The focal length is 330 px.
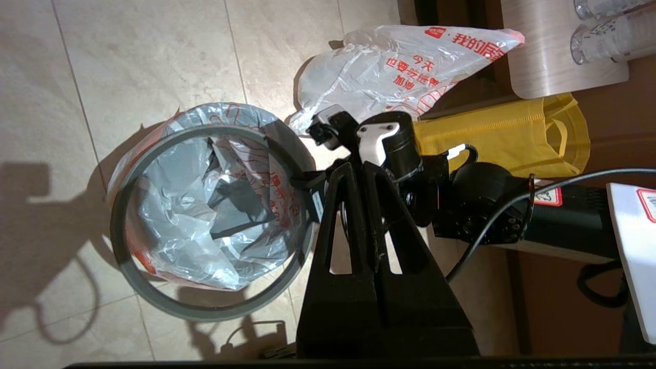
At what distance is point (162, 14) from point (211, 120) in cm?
39.2

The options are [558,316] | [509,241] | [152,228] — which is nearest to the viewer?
[509,241]

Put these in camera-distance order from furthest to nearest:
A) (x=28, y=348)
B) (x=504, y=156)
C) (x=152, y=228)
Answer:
(x=504, y=156)
(x=28, y=348)
(x=152, y=228)

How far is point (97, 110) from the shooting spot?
63.0cm

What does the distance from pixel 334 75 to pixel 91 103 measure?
0.49 meters

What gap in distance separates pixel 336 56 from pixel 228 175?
1.347 ft

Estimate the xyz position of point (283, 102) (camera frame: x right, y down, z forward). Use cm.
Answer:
(-10.2, -20.4, 80.1)

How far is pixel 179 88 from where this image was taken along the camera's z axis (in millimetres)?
691

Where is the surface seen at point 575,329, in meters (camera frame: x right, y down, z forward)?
(0.813, 0.462, 1.066)

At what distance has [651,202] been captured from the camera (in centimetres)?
25.0

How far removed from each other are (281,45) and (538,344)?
52.27 inches

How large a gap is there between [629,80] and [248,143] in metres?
0.81

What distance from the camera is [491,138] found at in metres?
0.78

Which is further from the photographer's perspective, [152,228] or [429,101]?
[429,101]

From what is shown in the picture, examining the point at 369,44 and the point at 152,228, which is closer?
the point at 152,228

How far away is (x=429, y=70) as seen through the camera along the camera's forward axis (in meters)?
0.66

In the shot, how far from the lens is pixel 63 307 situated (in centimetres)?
60.1

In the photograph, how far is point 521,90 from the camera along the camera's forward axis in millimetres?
668

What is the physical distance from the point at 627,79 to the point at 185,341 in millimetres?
1094

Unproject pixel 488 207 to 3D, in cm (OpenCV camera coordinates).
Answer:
(13.7, 1.7, 27.8)

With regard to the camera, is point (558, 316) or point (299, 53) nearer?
point (299, 53)

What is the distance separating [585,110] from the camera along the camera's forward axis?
2.579 feet

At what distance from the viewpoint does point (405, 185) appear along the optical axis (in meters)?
0.31
